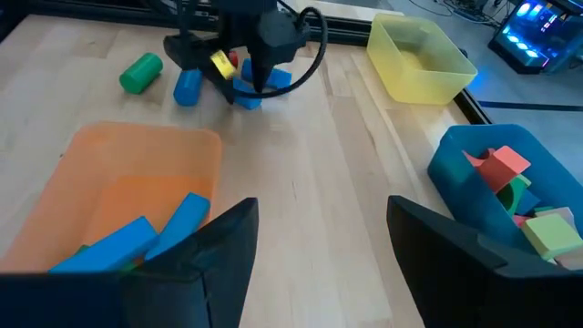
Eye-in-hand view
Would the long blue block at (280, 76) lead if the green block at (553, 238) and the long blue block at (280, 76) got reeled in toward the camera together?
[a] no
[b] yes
[a]
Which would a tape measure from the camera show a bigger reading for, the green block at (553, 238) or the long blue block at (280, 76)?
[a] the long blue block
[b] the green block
[a]
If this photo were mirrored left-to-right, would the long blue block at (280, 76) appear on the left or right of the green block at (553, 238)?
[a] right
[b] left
[a]
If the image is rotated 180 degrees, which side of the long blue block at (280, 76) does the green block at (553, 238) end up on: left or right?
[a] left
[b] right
[a]
